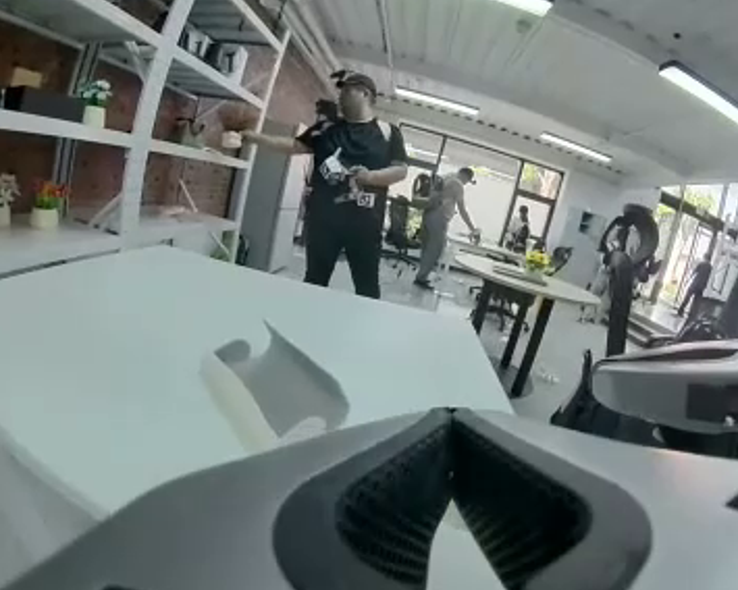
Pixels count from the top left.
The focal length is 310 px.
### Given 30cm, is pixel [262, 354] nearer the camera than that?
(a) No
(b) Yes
(a)

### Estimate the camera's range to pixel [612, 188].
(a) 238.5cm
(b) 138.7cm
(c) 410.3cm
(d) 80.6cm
(c)

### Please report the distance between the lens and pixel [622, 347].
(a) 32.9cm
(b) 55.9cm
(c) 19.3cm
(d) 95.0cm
(b)

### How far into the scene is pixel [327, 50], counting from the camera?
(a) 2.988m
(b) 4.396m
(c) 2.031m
(a)

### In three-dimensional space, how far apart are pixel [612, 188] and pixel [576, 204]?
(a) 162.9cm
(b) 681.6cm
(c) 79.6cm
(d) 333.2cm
(c)

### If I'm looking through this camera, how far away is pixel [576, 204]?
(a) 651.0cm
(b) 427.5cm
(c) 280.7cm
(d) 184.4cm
(b)

